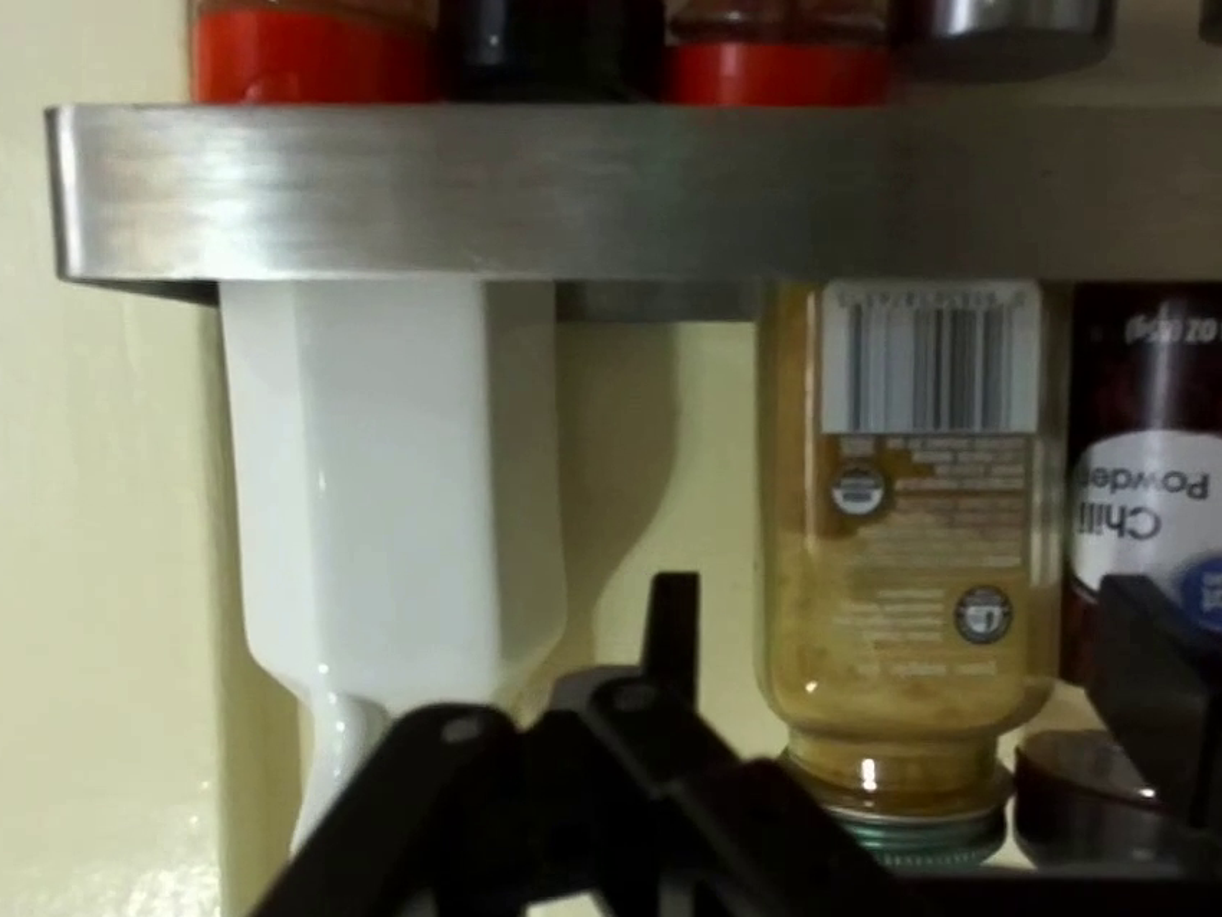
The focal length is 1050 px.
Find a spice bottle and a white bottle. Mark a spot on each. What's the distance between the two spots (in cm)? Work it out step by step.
Spice bottle: at (910, 548), depth ≈ 17.0 cm
White bottle: at (390, 459), depth ≈ 18.1 cm
Difference across the image ≈ 8.8 cm
Depth difference = 18.1 - 17.0 = 1.1 cm
Straight-line distance = √(difference across the image² + depth difference²) = √(8.8² + 1.1²) = 8.9 cm
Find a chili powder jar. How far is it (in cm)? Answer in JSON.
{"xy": [1191, 447], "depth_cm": 17.0}
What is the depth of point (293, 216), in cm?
15.4
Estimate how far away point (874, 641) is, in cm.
17.2
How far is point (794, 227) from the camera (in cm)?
15.5
